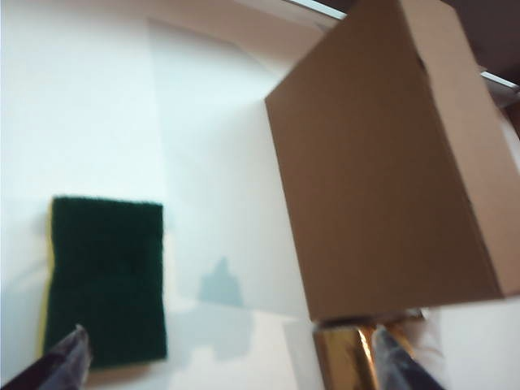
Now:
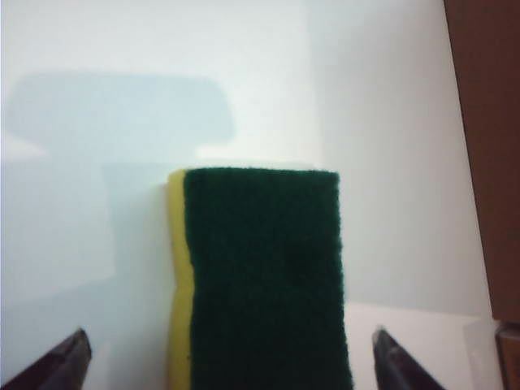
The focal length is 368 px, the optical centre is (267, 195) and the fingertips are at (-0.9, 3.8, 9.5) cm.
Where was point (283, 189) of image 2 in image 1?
[123, 212]
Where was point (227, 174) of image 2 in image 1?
[82, 200]
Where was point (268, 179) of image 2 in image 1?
[112, 205]
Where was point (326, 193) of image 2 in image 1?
[154, 216]
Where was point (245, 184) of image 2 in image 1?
[95, 207]
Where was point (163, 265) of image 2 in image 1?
[41, 264]
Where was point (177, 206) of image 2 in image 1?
[49, 221]
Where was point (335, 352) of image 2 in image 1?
[156, 319]
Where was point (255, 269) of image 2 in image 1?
[99, 262]
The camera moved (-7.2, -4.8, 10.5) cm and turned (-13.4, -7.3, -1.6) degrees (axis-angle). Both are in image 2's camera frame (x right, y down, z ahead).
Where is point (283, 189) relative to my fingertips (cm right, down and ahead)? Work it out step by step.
In image 1: (123, 212)
Lens distortion: small
Without the rotation = (123, 212) rotated by (13.4, 7.3, 1.6) degrees = (174, 123)
Shift in x = 174 - 283 = -109 px
Pixels from centre = 174 - 267 = -93 px
Depth = (focal length * move right - pixels from centre * move ahead) / shift = (368 * (-7.2) - (-93) * 10.5) / (-109) = (-2649.6 - (-976.5)) / (-109) = -1673.1 / (-109) = 15.3 cm
Right of the camera = (x - centre x) * depth / focal length = (283 - 267) * 15.3 / 368 = 0.7 cm
Down from the camera = (y - centre y) * depth / focal length = (189 - 195) * 15.3 / 368 = -0.2 cm
Offset = (right, down, depth) - fingertips = (0.7, -0.2, 15.3) - (-0.9, 3.8, 9.5) = (1.6, -4.0, 5.8) cm
Between the fingers? no
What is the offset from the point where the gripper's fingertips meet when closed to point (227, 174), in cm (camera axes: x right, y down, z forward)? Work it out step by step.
In image 1: (82, 200)
Lens distortion: small
Without the rotation = (82, 200) rotated by (13.4, 7.3, 1.6) degrees = (135, 110)
Shift in x = 135 - 227 = -92 px
Pixels from centre = 135 - 267 = -132 px
Depth = (focal length * move right - pixels from centre * move ahead) / shift = (368 * (-7.2) - (-132) * 10.5) / (-92) = (-2649.6 - (-1386)) / (-92) = -1263.6 / (-92) = 13.7 cm
Right of the camera = (x - centre x) * depth / focal length = (227 - 267) * 13.7 / 368 = -1.5 cm
Down from the camera = (y - centre y) * depth / focal length = (174 - 195) * 13.7 / 368 = -0.8 cm
Offset = (right, down, depth) - fingertips = (-1.5, -0.8, 13.7) - (-0.9, 3.8, 9.5) = (-0.6, -4.6, 4.2) cm
Between the fingers? no
